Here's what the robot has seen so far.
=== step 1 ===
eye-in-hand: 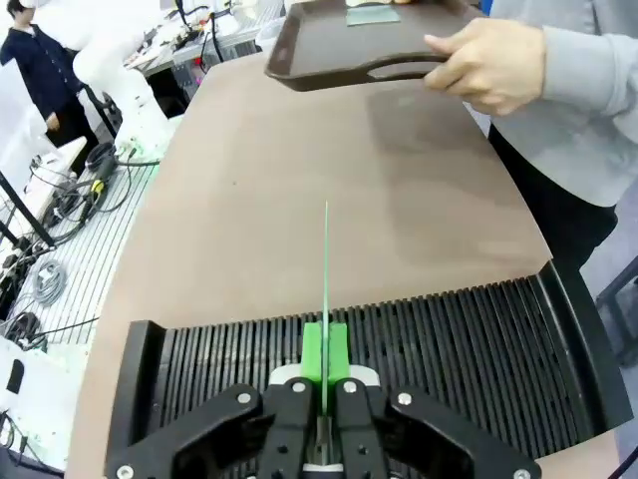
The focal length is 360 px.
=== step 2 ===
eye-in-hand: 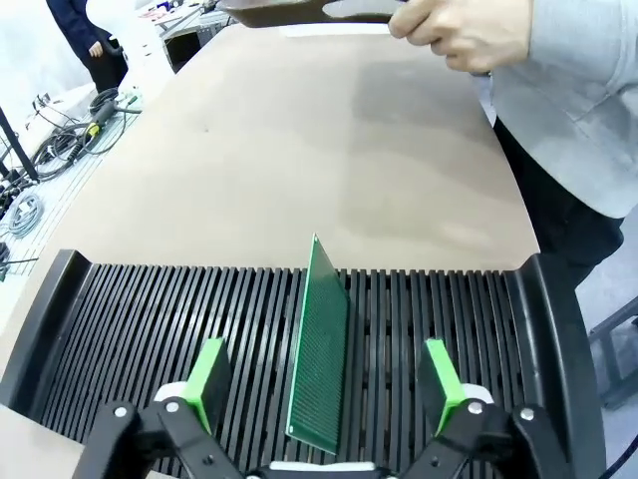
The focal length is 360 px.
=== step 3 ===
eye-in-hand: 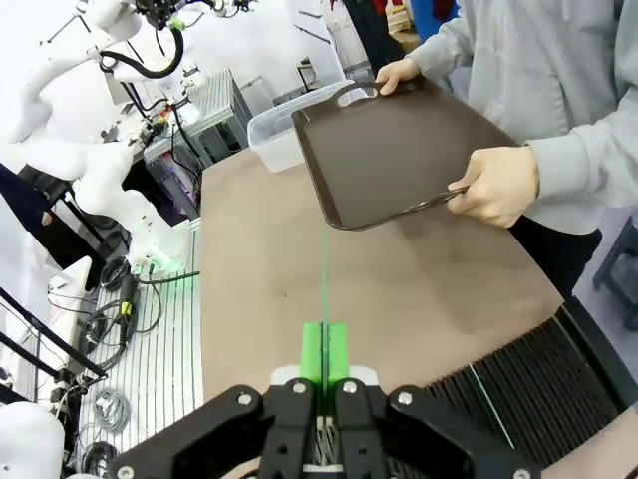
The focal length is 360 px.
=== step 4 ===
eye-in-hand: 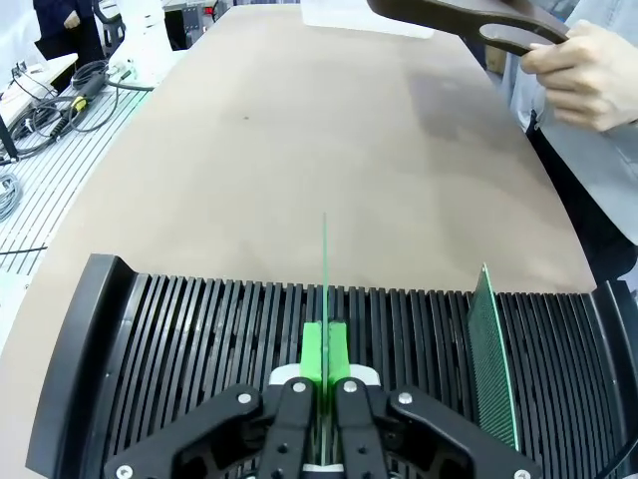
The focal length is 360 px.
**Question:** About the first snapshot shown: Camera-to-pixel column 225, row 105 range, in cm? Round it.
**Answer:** About 75 cm

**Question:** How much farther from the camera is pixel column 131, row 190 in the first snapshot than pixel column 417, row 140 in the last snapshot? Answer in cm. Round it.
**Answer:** 45 cm

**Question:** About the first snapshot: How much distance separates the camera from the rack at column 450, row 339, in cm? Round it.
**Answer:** About 31 cm

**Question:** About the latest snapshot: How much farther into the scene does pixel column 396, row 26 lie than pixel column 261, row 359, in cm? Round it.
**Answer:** About 42 cm

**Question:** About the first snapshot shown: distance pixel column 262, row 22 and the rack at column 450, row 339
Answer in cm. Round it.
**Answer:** About 200 cm

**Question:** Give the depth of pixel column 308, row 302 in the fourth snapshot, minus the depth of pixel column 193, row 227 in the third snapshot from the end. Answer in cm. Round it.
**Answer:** -11 cm

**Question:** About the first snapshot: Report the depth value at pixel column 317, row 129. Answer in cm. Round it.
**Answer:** About 60 cm

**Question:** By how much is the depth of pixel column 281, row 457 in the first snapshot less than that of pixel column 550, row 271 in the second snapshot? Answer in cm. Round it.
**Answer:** 16 cm

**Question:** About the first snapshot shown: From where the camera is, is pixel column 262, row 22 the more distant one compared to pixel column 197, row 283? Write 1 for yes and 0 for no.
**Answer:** 1

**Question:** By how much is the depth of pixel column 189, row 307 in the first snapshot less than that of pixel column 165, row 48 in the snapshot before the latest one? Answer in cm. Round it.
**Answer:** 177 cm

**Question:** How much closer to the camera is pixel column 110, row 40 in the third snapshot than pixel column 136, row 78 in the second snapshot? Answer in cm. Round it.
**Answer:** 15 cm

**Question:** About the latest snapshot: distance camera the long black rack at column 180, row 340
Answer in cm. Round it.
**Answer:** About 24 cm

